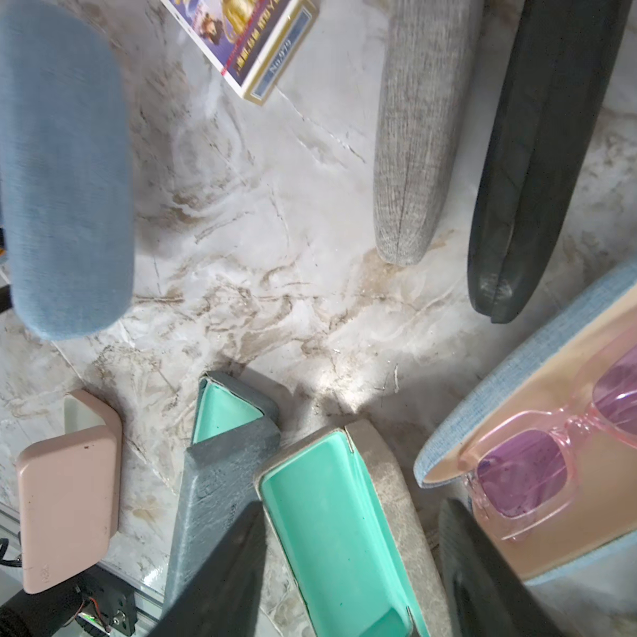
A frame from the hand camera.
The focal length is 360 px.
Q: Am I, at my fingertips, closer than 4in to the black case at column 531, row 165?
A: No
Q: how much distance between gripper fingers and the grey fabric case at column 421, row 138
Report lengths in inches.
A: 5.0in
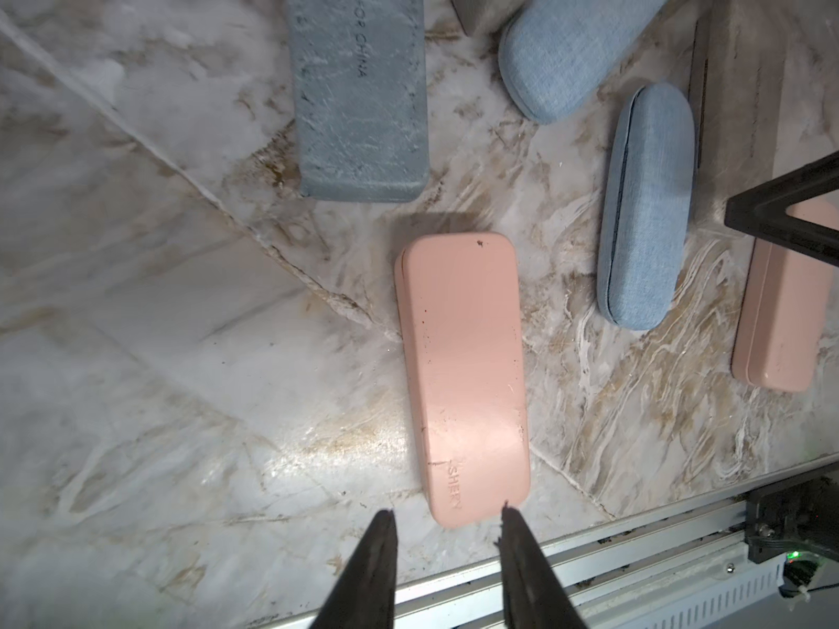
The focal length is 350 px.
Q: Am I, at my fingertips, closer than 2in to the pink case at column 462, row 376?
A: No
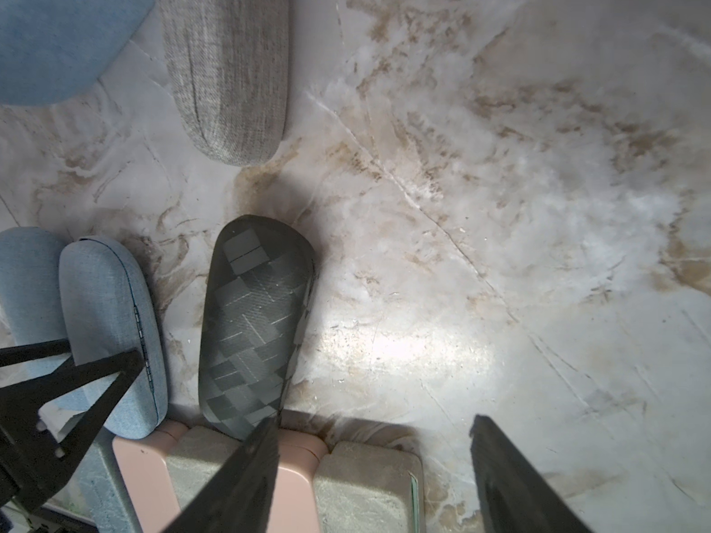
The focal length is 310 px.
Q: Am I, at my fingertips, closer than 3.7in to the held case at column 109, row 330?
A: No
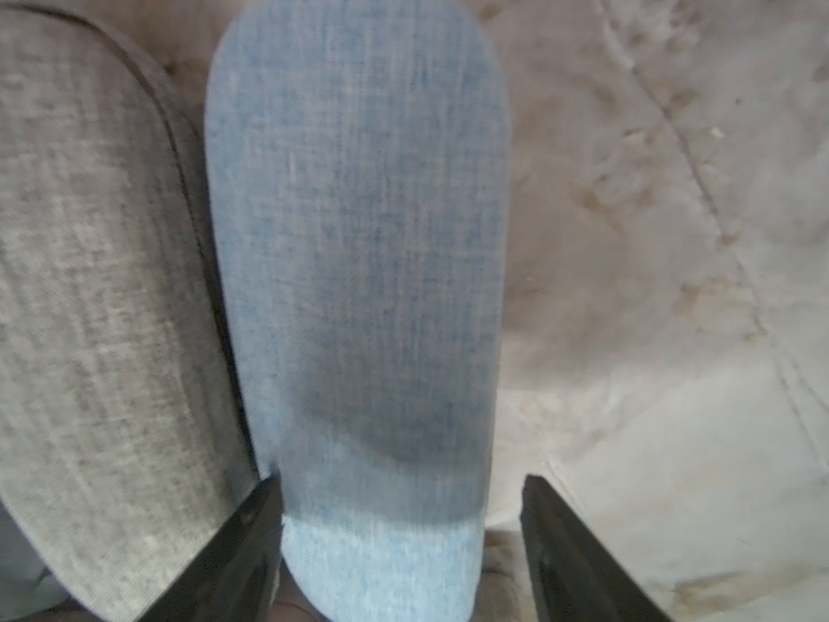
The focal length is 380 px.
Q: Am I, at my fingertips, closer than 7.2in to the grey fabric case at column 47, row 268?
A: Yes
